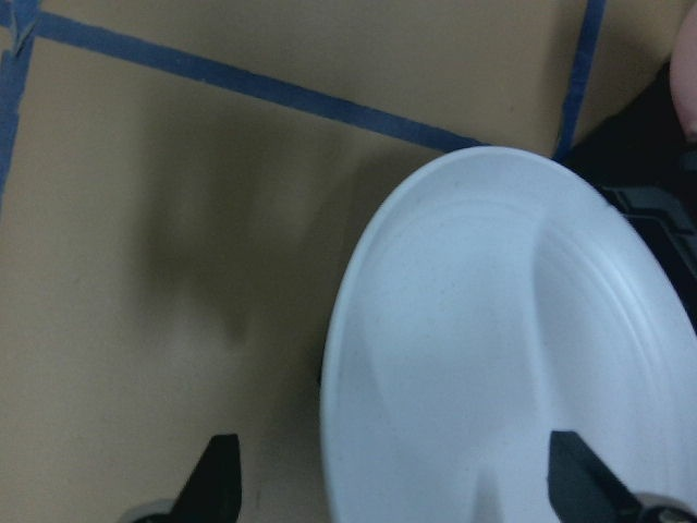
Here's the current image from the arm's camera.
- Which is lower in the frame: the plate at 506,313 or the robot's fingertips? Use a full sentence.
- The robot's fingertips are lower in the frame.
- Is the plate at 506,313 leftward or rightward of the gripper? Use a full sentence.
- With the gripper as reference, the plate at 506,313 sits to the right.
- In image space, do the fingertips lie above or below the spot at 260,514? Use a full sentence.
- The fingertips appear above the spot at 260,514 in the image.
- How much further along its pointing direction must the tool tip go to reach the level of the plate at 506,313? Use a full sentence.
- The plate at 506,313 lies ahead of the gripper tips, along the gripper axis, by 55 mm.
